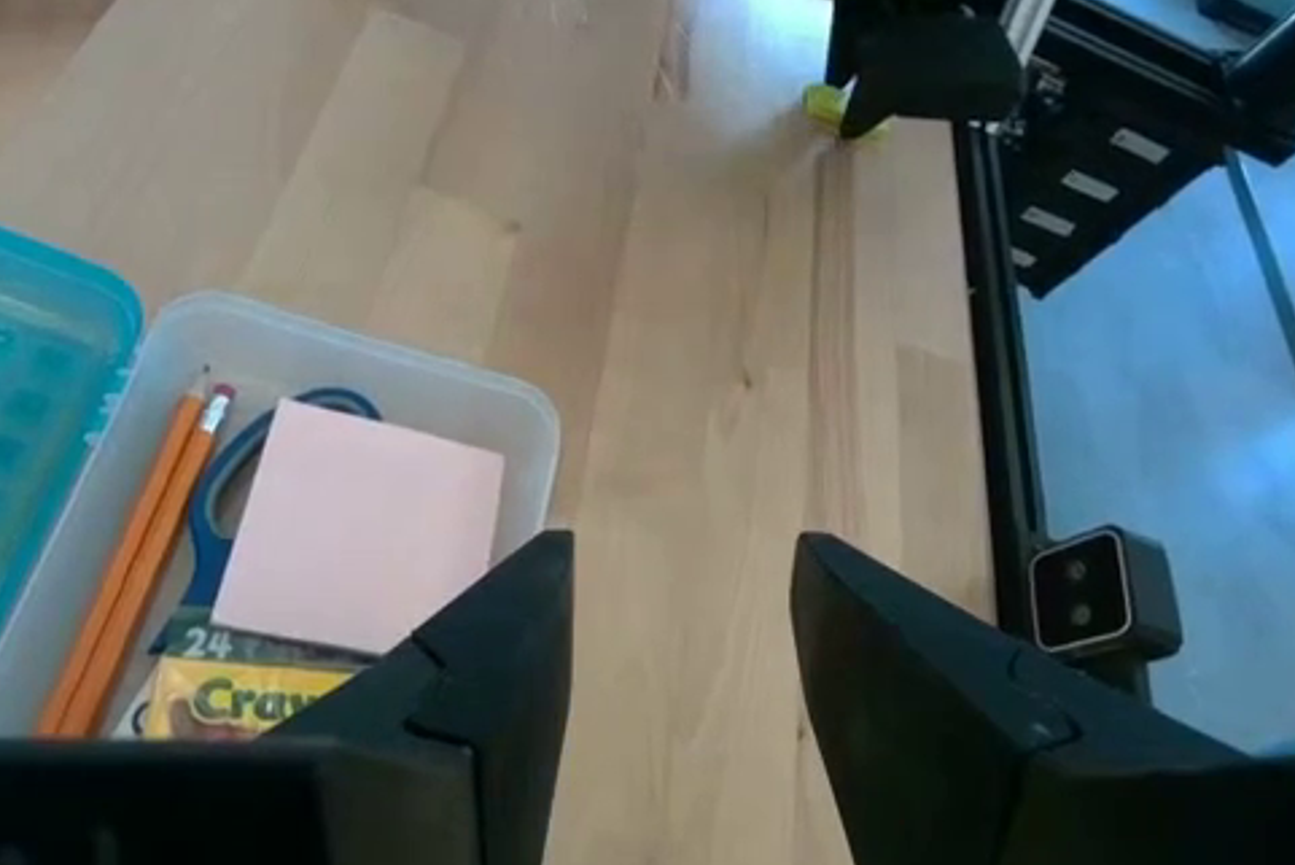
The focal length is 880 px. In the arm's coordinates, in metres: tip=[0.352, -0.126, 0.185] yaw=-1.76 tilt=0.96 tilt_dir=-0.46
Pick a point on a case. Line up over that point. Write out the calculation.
Case: at (518, 424)
Where the gripper would land: (417, 809)
Error right in the picture ~ 0.018 m
Error up in the picture ~ 0.124 m
Picture right, in the arm's axes = (cos(yaw), sin(yaw)) = (cos(-1.76), sin(-1.76)) = (-0.188, -0.982)
Picture up, in the arm's axes = (-sin(yaw), cos(yaw)) = (0.982, -0.188)
Move = error right * picture right + error up * picture up = 0.018 * (-0.188, -0.982) + 0.124 * (0.982, -0.188) = (0.118, -0.041) m
Goal = tip + move = (0.352, -0.126) + (0.118, -0.041) = (0.470, -0.167) m
Distance to move = sqrt(0.118**2 + (-0.041)**2) = 0.125 m
Lined up before moving (within 0.02 m)? 0.125 >= 0.02, so no
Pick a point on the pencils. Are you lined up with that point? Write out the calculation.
Pencils: at (141, 548)
Where the gripper would land: (417, 809)
Error right in the picture ~ -0.092 m
Error up in the picture ~ 0.067 m
Picture right, in the arm's axes = (cos(yaw), sin(yaw)) = (cos(-1.76), sin(-1.76)) = (-0.188, -0.982)
Picture up, in the arm's axes = (-sin(yaw), cos(yaw)) = (0.982, -0.188)
Move = error right * picture right + error up * picture up = -0.092 * (-0.188, -0.982) + 0.067 * (0.982, -0.188) = (0.083, 0.078) m
Goal = tip + move = (0.352, -0.126) + (0.083, 0.078) = (0.435, -0.048) m
Distance to move = sqrt(0.083**2 + 0.078**2) = 0.114 m
Lined up (within 0.02 m)? 0.114 >= 0.02, so no
